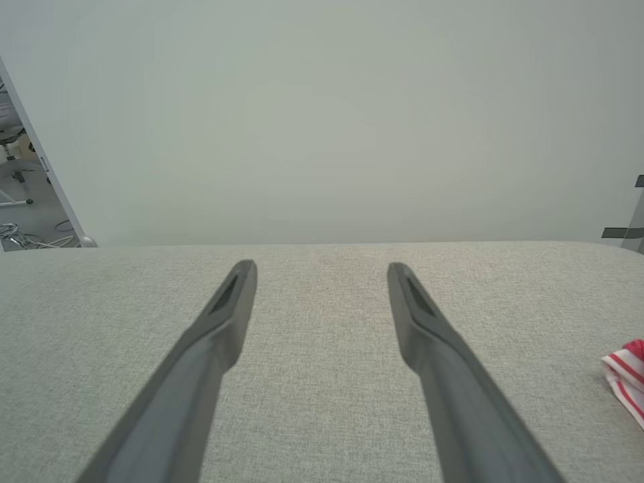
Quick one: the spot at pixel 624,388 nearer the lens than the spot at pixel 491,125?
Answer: Yes
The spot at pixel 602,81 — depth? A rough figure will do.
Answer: 468 mm
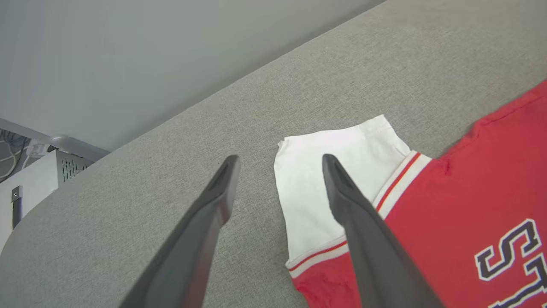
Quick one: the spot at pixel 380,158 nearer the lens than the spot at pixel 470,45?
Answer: Yes
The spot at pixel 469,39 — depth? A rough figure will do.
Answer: 257 mm
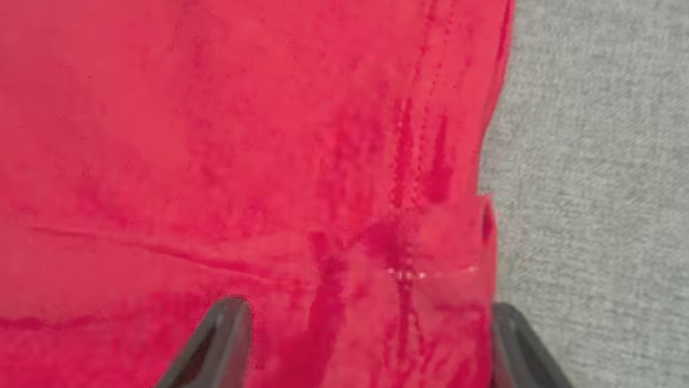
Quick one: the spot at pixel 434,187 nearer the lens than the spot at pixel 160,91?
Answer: Yes
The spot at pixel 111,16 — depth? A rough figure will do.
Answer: 164 mm
